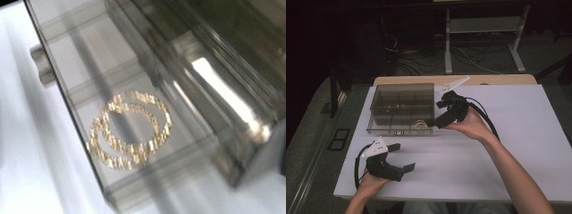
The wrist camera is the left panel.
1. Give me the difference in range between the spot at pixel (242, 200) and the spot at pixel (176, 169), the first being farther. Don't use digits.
Three inches
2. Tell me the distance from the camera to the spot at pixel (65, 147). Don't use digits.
Ten inches
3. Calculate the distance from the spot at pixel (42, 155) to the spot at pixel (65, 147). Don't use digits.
One inch
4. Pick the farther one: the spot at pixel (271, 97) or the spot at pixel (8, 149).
The spot at pixel (8, 149)
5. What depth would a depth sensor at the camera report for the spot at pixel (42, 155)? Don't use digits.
Ten inches
